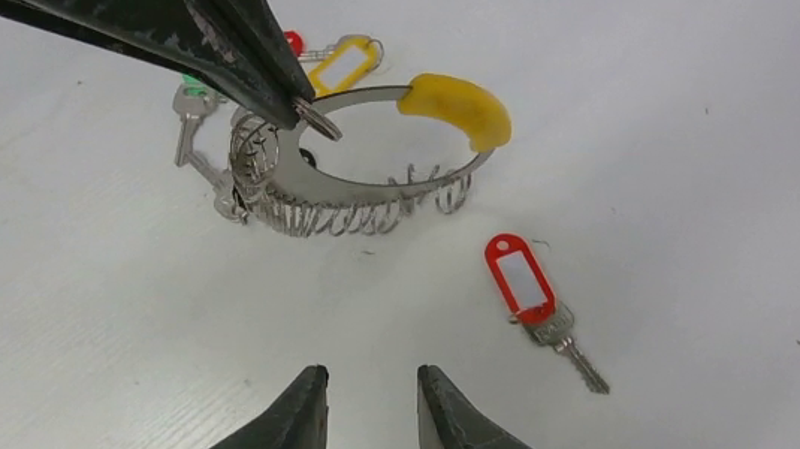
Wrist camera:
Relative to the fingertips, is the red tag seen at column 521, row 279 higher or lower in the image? In the image, the red tag seen at column 521, row 279 appears higher than the fingertips.
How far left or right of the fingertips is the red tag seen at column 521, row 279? 71 millimetres right, roughly.
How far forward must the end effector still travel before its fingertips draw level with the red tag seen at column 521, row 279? Something like 110 millimetres.
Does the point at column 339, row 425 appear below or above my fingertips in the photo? In the photo, the point at column 339, row 425 is below the fingertips.
